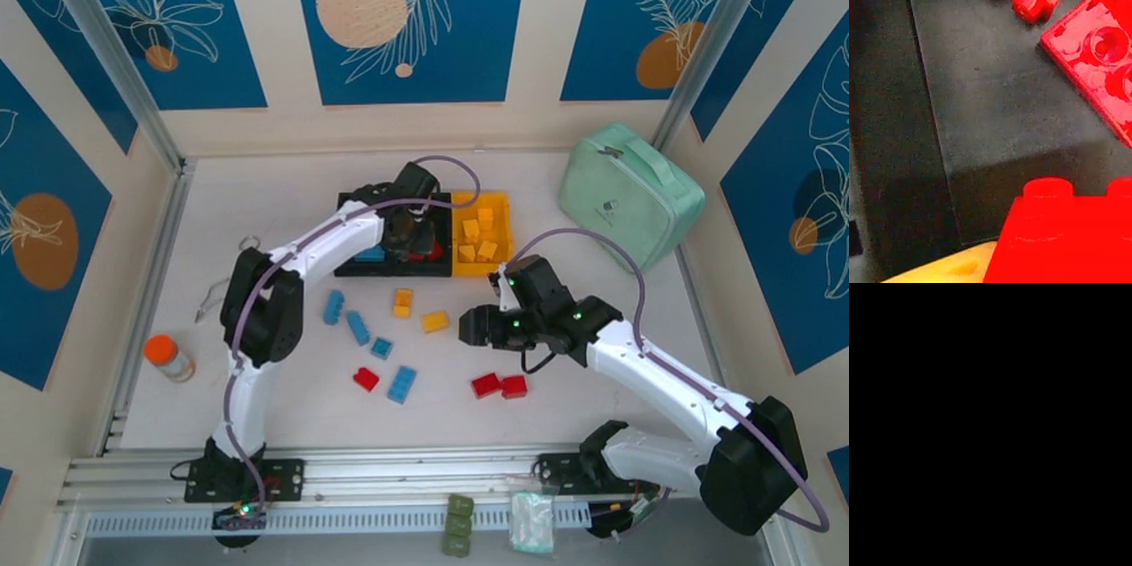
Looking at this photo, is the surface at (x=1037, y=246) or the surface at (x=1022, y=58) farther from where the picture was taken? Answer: The more distant is the surface at (x=1022, y=58).
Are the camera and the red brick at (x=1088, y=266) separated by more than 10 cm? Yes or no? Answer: No.
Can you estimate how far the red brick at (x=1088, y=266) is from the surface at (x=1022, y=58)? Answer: Roughly 11.1 cm.
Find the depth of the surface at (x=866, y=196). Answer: Roughly 9.9 cm from the viewpoint.
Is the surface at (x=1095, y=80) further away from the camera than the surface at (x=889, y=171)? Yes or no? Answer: Yes.
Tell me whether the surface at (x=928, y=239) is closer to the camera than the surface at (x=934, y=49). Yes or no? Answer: Yes.
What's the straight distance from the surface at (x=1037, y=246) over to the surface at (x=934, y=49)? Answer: Around 11.0 cm, point to point.
